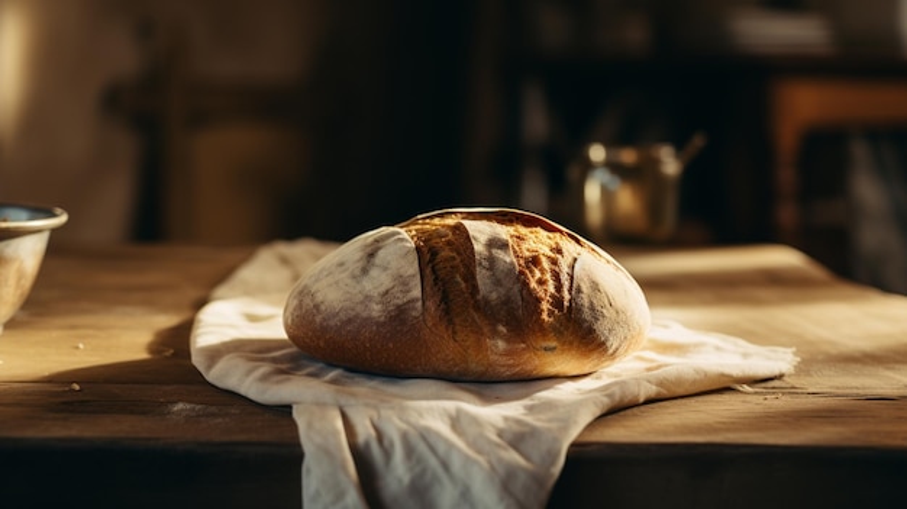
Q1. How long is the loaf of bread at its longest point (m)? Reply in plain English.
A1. It measures roughly 0.245 meters.

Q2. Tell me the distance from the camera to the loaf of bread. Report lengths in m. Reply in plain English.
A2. It's 1.107 meters away.

